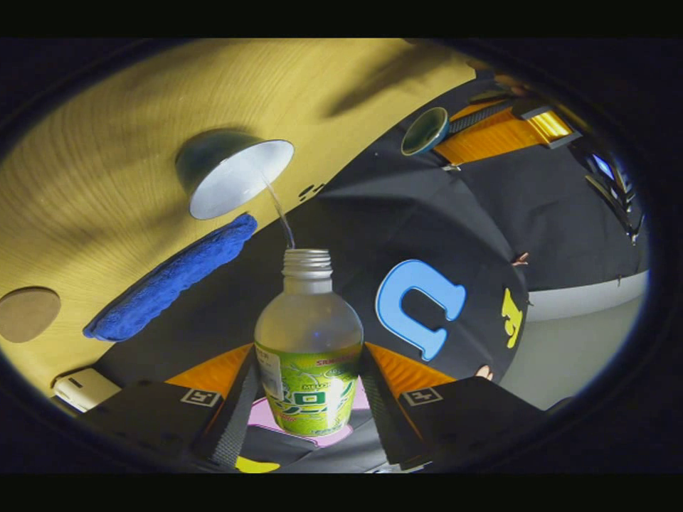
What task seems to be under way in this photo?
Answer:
Pouring liquid between containers
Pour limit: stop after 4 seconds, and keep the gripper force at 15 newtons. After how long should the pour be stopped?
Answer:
4 seconds
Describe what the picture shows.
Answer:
A fisheye view shows a gripper with orange and black jaws around a green-labelled bottle, with a thin stream between its mouth and a tilted cup, near a wooden surface and a dark cloth.
From where this photo was taken, how far away is the green label seen at (309, 355)?
Answer:
It's about 9.7 centimeters away.
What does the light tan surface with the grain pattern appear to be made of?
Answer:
It appears to be made of wood or a wood-look laminate.
